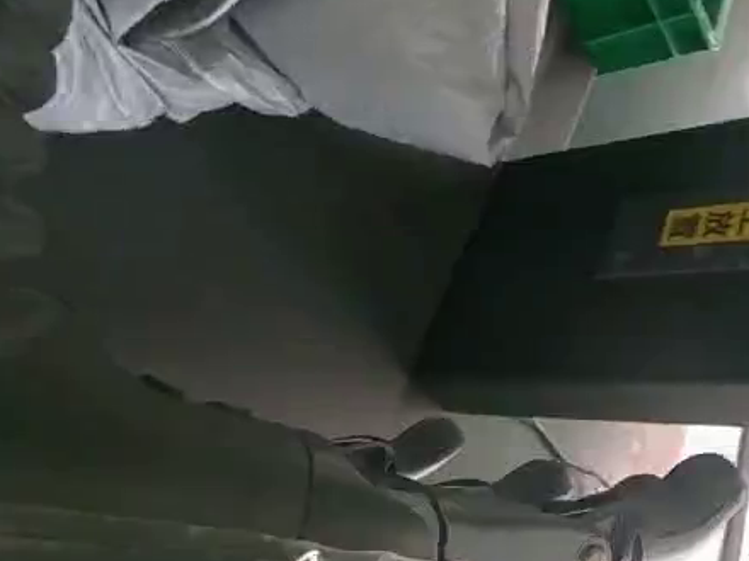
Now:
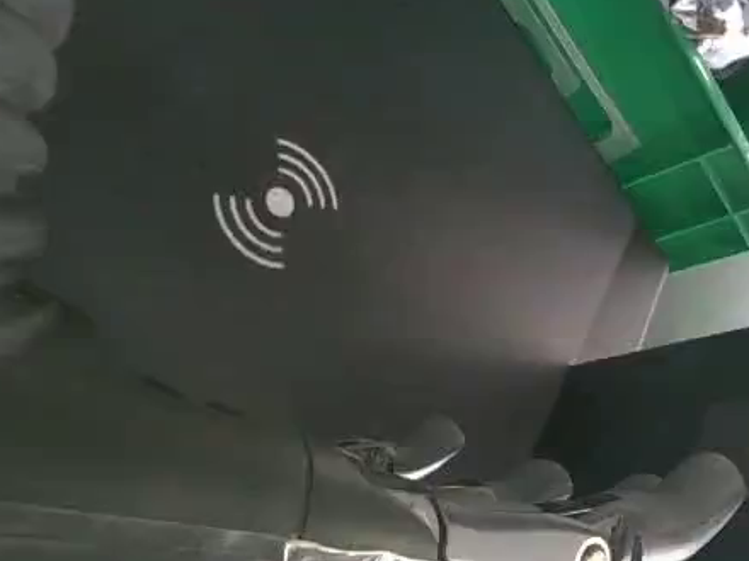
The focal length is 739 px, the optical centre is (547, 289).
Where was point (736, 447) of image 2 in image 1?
[642, 234]
